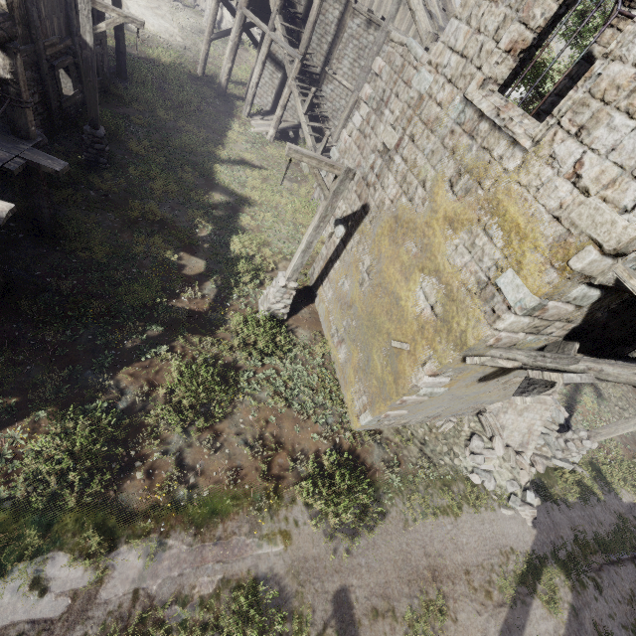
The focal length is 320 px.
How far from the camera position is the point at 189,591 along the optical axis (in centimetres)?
538

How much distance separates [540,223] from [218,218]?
10904 millimetres

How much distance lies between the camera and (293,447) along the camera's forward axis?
302 inches

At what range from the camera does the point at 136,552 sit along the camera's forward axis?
545 cm

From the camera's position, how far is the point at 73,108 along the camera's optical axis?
12.4m

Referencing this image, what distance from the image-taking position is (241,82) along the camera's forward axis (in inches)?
894

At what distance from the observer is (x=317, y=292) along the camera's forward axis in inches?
434

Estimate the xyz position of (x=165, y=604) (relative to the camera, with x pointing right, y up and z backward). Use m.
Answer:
(-2.48, -4.66, -5.16)

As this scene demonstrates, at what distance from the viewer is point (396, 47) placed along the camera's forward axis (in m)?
10.4

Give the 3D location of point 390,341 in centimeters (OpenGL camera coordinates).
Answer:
(169, -55, -745)

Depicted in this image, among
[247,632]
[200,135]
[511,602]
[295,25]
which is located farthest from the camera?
[295,25]

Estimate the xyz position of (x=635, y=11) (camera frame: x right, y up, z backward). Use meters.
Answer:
(6.88, 6.64, -6.89)

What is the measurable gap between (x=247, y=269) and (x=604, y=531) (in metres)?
13.4

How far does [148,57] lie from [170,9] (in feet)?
35.0

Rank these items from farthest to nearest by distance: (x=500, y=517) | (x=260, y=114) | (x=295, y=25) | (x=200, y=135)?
(x=260, y=114), (x=295, y=25), (x=200, y=135), (x=500, y=517)

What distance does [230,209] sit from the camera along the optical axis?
523 inches

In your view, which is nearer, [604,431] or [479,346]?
[479,346]

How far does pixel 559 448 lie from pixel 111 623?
1215 cm

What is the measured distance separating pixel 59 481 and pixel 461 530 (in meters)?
8.69

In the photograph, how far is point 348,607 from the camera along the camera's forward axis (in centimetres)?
605

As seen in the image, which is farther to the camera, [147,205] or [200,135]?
[200,135]

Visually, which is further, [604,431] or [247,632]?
[604,431]

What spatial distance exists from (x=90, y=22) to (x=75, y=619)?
13502 millimetres
